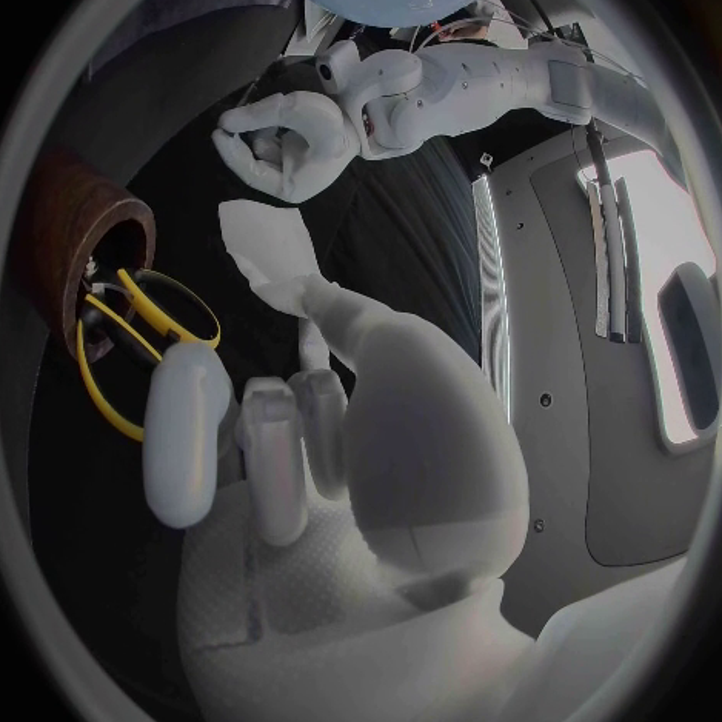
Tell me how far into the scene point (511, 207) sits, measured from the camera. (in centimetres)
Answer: 162.0
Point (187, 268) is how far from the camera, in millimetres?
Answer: 353
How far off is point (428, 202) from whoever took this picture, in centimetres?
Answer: 120.4
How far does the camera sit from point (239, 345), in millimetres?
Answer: 431
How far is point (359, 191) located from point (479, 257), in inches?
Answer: 62.9
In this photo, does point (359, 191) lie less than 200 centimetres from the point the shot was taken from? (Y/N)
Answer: Y
